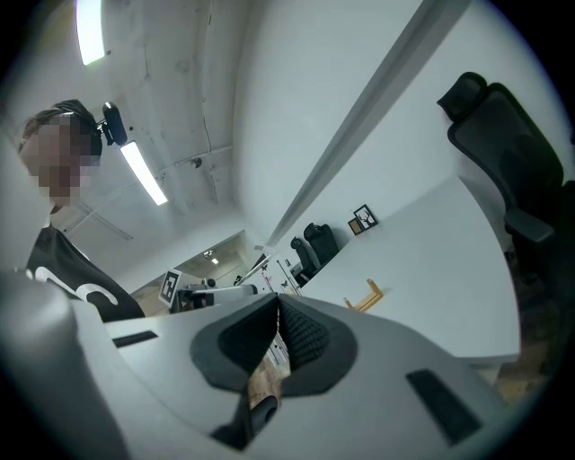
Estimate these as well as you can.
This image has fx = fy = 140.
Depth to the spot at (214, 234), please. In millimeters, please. approx. 2958 mm
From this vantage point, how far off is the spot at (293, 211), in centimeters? approx. 190.7 cm
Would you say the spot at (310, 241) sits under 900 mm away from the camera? no
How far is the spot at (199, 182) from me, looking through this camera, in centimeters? approx. 254.8 cm
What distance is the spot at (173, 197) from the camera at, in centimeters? approx. 230.9 cm
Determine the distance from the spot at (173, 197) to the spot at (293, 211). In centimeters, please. approx. 245.0 cm
